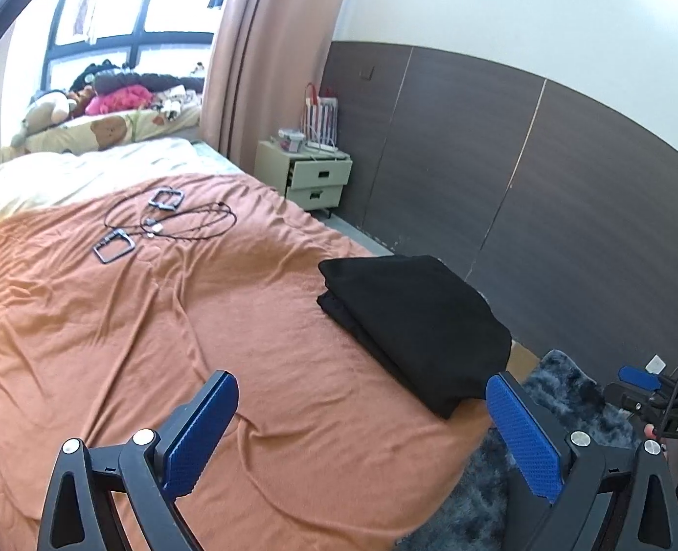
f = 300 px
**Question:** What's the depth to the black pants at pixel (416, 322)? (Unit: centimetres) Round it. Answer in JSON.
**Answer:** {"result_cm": 45}

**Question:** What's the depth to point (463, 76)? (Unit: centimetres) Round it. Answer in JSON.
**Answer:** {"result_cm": 105}

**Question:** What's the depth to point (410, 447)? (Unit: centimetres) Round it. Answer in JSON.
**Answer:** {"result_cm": 33}

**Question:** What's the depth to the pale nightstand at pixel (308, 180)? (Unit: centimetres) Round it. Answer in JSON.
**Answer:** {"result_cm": 151}

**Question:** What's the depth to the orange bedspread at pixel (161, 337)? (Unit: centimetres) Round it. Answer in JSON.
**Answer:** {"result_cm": 39}

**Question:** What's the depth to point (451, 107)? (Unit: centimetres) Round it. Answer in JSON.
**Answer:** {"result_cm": 115}

